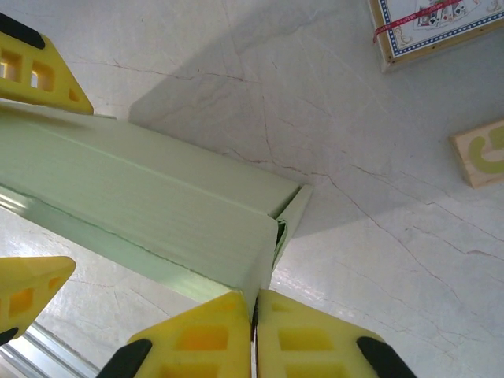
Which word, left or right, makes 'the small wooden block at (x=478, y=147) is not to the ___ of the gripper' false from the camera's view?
right

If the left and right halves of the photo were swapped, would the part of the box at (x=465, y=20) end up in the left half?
yes

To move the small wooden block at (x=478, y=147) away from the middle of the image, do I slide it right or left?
right

